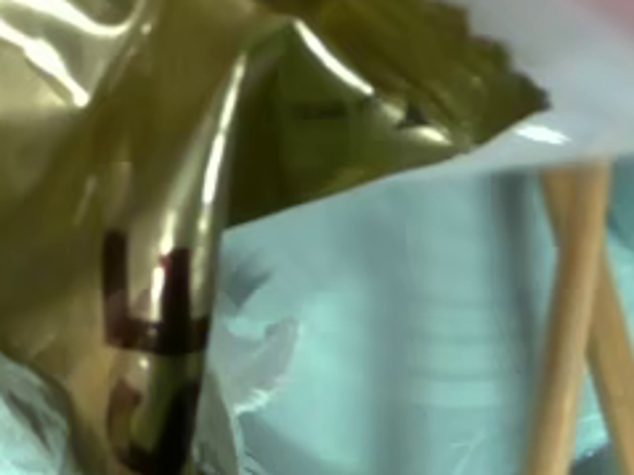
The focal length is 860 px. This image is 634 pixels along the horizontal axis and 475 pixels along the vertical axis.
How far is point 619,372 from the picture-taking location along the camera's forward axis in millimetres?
158

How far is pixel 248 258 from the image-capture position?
154 mm

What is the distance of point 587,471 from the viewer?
174 mm

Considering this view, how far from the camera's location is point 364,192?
0.161 meters

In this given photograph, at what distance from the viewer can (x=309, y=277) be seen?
0.521 ft

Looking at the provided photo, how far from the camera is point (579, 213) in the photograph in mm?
157

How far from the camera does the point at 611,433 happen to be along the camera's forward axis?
159 mm

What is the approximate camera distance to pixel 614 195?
6.50 inches

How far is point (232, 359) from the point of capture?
0.469 feet
